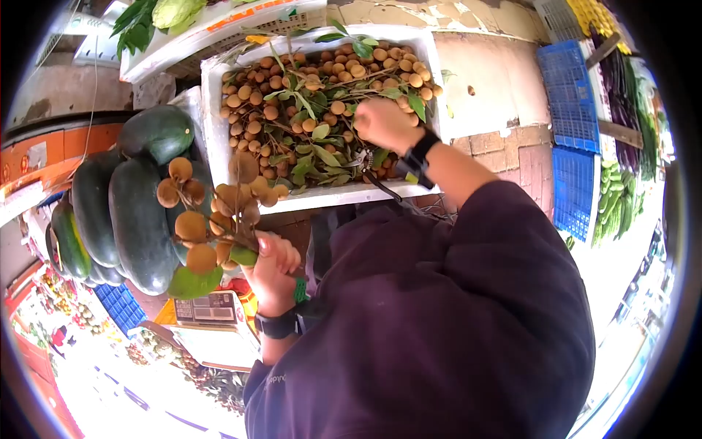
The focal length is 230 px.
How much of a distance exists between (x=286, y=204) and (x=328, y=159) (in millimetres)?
129

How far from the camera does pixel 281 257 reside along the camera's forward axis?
232mm

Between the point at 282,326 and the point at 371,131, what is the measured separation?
28.9 cm

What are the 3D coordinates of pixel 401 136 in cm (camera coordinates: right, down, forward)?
(8.7, -11.0, 28.2)

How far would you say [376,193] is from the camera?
1.472 feet

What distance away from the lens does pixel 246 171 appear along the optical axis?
0.176m

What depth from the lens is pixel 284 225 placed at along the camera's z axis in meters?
1.037

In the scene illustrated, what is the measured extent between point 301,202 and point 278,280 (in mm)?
239

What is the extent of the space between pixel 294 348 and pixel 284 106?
18.27 inches

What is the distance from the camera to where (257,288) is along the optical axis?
220mm

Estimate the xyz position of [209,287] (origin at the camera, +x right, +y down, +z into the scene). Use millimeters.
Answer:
(-108, 59, 164)

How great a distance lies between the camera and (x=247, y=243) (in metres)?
0.202

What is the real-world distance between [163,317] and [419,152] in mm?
1566

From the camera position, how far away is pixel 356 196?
1.476 feet

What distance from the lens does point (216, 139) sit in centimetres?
41.6

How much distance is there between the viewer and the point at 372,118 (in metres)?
0.300

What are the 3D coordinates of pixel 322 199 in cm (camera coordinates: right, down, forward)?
(-2.9, -3.6, 44.4)
